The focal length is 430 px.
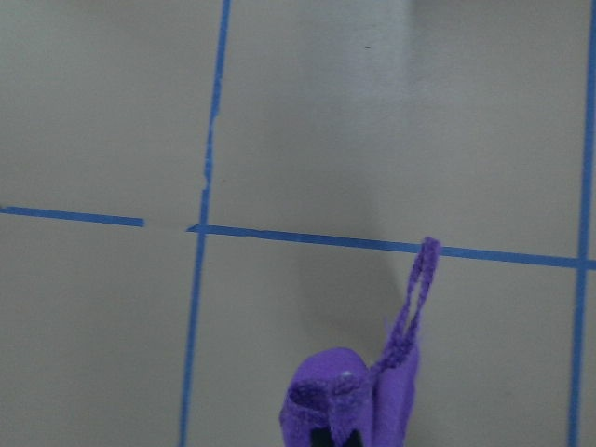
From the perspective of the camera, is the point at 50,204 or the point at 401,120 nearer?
the point at 401,120

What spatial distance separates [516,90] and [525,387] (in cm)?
30.6

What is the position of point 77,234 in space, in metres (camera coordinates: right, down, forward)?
(-0.266, 0.015, 0.518)

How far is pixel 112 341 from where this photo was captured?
1.651ft

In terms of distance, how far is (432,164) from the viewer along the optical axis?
18.11 inches

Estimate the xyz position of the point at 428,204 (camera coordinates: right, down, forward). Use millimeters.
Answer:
(138, -19, 458)

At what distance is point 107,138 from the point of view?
0.519 meters

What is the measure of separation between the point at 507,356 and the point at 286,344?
0.228 meters

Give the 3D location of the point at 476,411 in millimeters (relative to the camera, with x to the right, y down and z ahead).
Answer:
(181, 193, 438)

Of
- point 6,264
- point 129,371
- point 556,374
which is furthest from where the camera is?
point 6,264

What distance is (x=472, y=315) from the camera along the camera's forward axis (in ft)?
1.458

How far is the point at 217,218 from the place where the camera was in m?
0.492

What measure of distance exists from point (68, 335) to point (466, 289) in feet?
1.500

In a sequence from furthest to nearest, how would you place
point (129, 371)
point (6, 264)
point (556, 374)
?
1. point (6, 264)
2. point (129, 371)
3. point (556, 374)

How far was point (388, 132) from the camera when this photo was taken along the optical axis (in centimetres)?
46.9

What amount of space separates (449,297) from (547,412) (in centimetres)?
14.5

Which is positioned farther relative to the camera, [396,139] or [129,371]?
[129,371]

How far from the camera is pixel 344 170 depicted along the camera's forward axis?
1.555 feet

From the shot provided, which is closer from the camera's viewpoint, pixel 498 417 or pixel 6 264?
pixel 498 417

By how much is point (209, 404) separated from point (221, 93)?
0.354m

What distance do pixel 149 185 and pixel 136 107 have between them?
9.7 cm

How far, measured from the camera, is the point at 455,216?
0.453 meters

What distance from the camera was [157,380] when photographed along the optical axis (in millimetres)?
492
